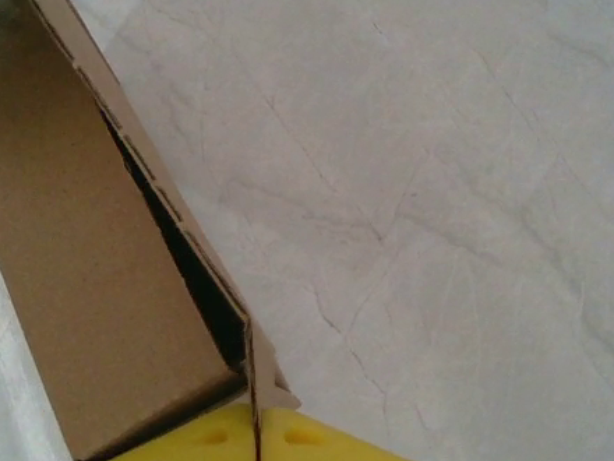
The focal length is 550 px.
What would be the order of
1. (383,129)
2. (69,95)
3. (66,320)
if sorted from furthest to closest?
(383,129)
(69,95)
(66,320)

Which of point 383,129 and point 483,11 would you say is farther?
point 483,11

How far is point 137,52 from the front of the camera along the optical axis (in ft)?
1.02

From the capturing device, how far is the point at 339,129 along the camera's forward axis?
12.46 inches

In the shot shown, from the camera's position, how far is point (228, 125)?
310 mm

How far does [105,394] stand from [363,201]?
0.716 feet

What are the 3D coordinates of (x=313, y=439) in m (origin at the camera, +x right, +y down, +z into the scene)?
(0.001, 0.030, 0.079)

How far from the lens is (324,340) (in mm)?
293

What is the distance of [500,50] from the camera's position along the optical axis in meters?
0.34

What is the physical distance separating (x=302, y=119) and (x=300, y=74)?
0.090 feet

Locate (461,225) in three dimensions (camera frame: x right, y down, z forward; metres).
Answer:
(0.085, -0.003, 0.314)

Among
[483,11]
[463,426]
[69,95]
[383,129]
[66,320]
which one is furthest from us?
[483,11]

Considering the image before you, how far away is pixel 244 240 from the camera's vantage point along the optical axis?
0.978 ft

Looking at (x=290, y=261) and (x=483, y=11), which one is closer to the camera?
(x=290, y=261)

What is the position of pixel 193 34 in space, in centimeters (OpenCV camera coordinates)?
(-6.7, -11.6, 31.8)

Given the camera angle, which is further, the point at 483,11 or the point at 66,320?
the point at 483,11

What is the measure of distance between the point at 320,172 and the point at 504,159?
0.11m

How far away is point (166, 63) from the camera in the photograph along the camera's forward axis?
0.31m

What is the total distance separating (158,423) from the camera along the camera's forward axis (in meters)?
0.11

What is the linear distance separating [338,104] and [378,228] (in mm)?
75

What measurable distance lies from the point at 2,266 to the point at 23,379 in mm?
179

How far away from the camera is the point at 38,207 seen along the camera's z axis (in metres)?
0.13
